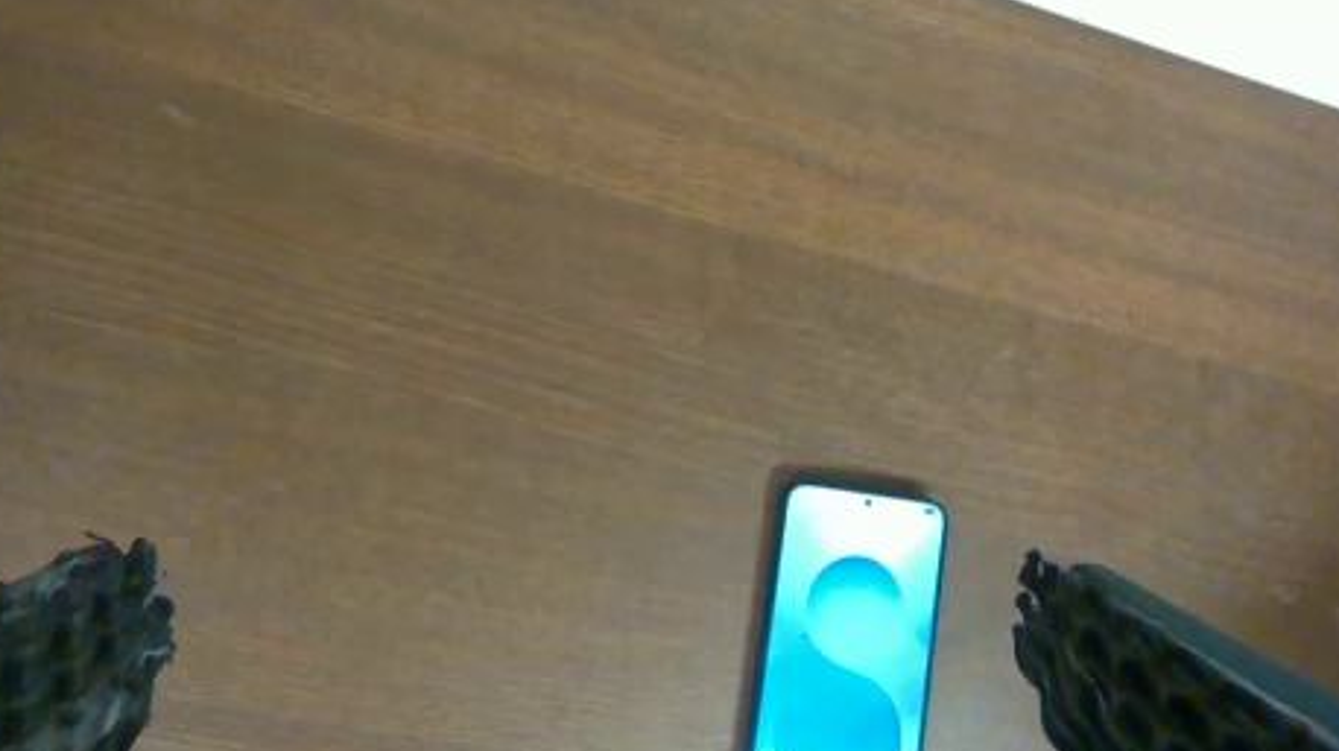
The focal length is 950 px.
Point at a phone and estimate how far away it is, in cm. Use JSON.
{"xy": [855, 585], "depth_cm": 40.8}
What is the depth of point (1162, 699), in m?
0.078
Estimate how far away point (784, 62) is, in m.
0.442
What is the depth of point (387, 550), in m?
0.382
